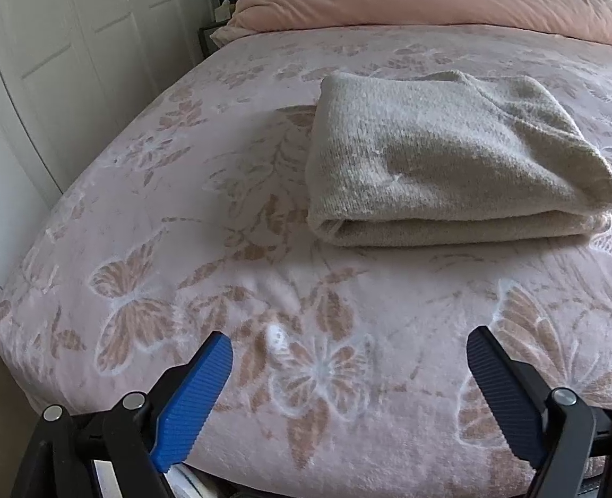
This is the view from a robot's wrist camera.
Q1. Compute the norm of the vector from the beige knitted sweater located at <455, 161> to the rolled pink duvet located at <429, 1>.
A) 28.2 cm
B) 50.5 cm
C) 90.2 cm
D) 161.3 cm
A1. C) 90.2 cm

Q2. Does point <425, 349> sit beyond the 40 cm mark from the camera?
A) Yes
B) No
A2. B) No

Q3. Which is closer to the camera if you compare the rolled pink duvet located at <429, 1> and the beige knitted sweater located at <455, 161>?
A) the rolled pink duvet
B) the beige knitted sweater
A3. B) the beige knitted sweater

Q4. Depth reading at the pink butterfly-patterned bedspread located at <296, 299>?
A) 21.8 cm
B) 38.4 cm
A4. A) 21.8 cm

